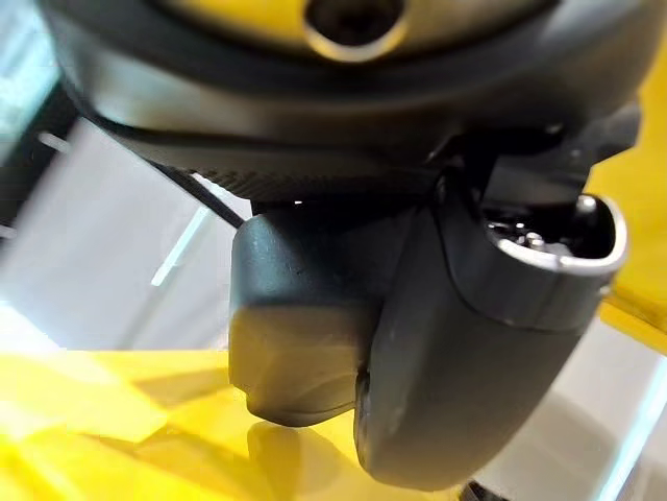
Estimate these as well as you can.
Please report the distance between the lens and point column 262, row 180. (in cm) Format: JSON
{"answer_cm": 7.1}

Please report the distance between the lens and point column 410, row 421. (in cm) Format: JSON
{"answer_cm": 7.4}

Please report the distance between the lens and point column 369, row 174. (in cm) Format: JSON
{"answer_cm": 6.1}

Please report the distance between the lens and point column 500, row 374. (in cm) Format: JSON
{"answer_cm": 6.2}

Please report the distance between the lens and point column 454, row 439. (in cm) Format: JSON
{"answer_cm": 7.6}

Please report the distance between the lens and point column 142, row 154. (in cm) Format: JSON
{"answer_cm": 5.8}

